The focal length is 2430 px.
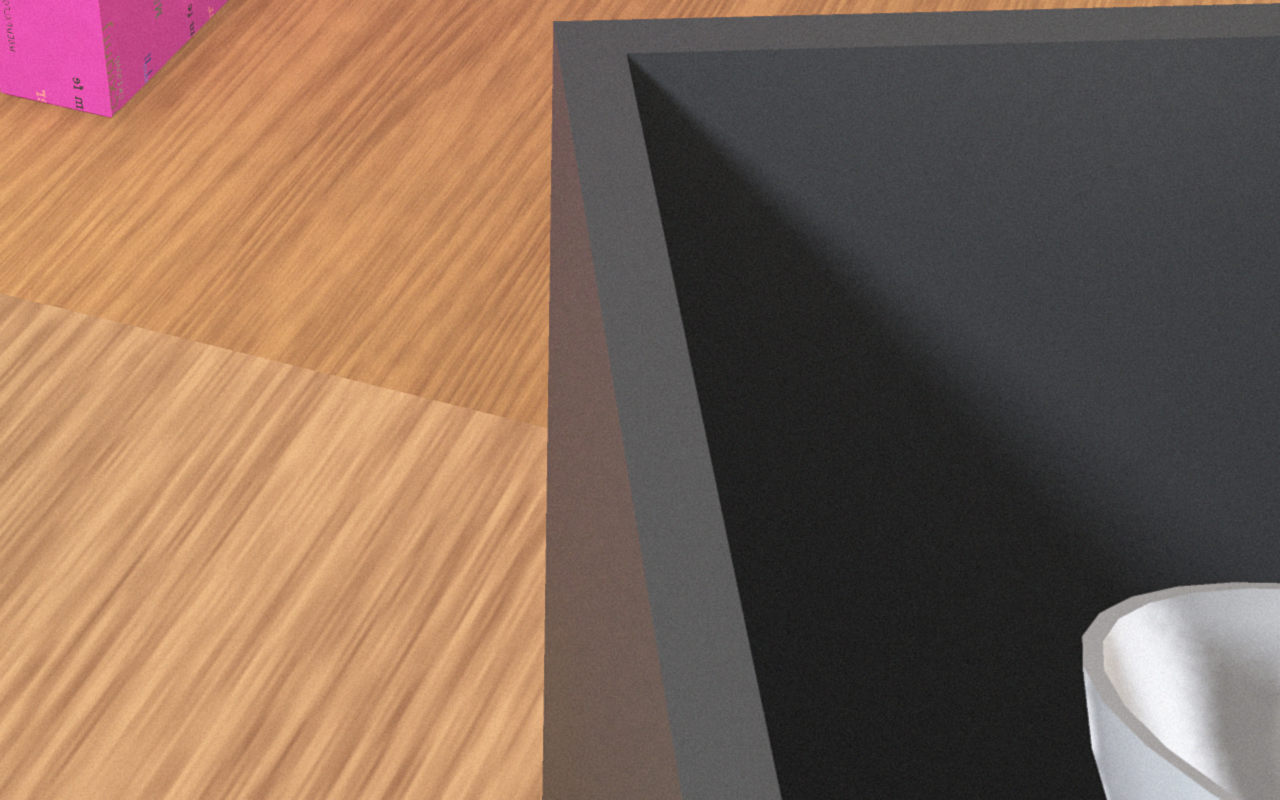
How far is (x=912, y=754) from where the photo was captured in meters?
0.56

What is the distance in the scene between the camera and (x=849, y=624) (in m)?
0.53

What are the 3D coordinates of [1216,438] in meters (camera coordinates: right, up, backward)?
(0.122, -0.008, -0.512)

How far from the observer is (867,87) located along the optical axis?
0.45 metres

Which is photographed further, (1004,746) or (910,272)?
(1004,746)

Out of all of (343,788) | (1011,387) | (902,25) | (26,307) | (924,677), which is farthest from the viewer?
(26,307)

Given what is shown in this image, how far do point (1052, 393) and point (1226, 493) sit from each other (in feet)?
0.17

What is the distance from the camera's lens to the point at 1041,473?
0.51m

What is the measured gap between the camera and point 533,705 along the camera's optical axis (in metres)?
0.61

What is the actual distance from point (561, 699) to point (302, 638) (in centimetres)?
15.0

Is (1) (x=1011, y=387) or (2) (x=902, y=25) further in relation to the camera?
(1) (x=1011, y=387)

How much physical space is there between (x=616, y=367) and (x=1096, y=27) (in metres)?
0.14

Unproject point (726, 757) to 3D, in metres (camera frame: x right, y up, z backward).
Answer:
(0.011, -0.045, -0.303)

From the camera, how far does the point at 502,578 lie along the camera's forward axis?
2.135 feet

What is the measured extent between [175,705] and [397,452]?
112 mm

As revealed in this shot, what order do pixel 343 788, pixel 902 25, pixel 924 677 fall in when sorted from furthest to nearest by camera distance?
1. pixel 343 788
2. pixel 924 677
3. pixel 902 25

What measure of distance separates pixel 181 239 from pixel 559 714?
1.46 metres

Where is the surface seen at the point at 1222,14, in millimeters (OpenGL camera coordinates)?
(110, 72, -456)

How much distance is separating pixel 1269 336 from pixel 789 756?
14.8cm

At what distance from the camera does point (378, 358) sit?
1.80 m

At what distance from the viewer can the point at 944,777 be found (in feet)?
1.87

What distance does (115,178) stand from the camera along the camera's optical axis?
1.98 metres

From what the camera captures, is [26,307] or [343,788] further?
[26,307]
